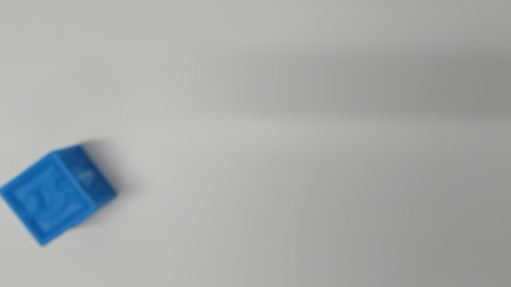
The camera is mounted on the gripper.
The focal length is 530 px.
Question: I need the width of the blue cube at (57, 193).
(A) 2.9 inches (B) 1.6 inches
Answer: A

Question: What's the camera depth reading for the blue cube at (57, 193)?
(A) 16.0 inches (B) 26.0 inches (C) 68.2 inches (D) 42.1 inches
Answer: A

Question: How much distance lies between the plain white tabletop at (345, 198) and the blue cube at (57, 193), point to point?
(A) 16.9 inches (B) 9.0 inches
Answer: B

